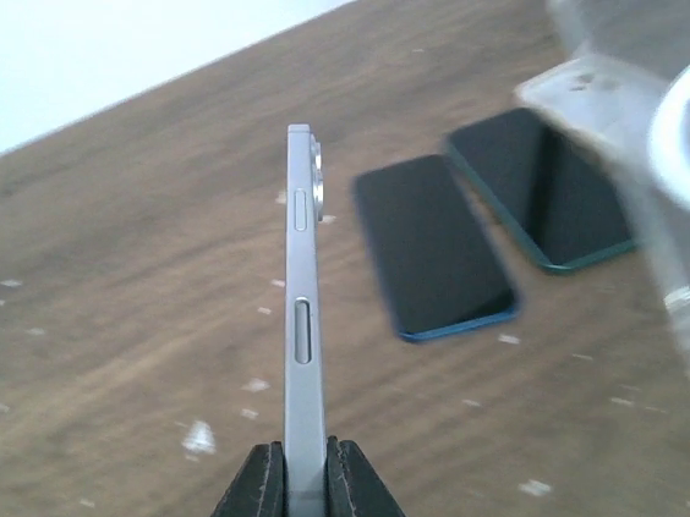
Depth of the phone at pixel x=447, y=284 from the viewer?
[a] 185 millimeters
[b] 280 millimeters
[b]
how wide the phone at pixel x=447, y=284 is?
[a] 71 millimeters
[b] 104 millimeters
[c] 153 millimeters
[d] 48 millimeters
[a]
